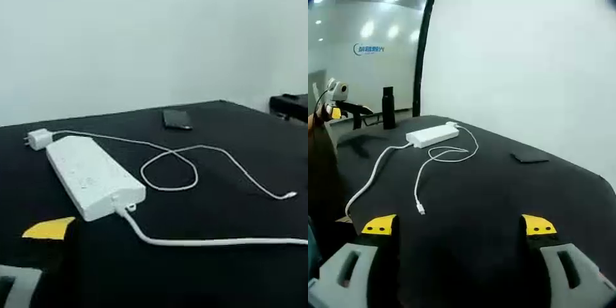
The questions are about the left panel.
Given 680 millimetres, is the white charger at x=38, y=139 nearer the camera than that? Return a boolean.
True
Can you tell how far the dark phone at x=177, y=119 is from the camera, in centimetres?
Around 71.1 centimetres
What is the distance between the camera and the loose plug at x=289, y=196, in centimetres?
Around 35.1 centimetres
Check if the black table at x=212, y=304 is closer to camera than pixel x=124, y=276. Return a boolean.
True
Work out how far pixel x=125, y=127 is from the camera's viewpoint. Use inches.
Around 24.3 inches
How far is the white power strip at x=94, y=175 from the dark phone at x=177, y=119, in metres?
Around 0.435 metres
